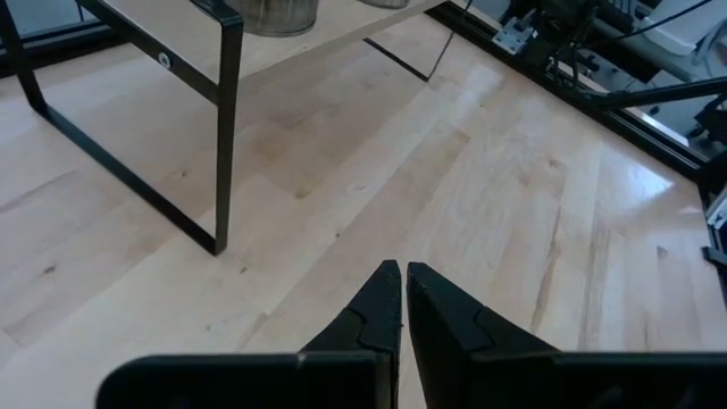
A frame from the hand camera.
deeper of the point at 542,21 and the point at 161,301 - the point at 542,21
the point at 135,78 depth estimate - 35.0 centimeters
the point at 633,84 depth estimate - 86.7 centimeters
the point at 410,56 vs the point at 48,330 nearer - the point at 48,330
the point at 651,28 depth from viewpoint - 82.6 centimeters
